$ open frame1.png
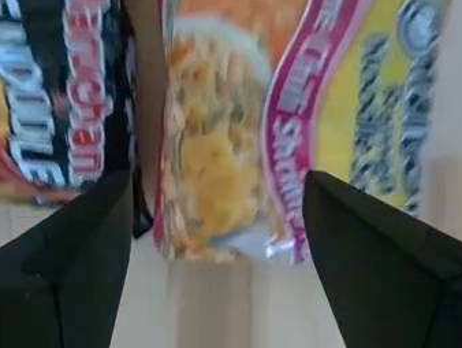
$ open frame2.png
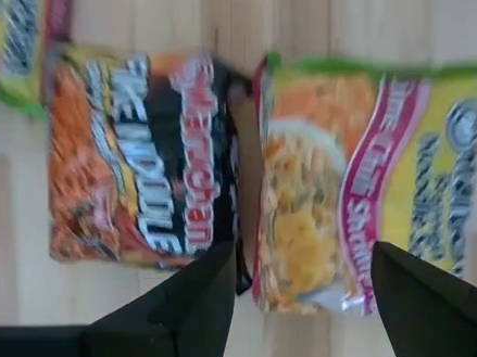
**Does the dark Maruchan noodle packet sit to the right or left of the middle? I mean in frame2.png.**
left

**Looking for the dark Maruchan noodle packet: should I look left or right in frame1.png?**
left

